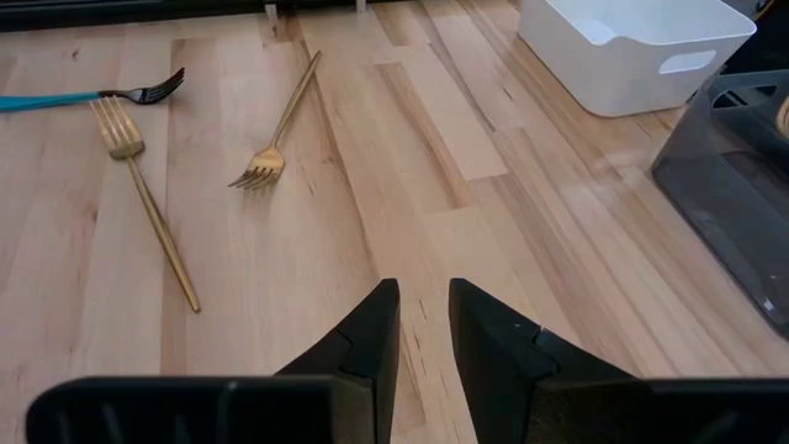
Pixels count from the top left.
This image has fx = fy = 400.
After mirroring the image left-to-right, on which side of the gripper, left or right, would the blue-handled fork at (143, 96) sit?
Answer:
right
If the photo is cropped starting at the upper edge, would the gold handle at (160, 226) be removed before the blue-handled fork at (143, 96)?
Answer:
no
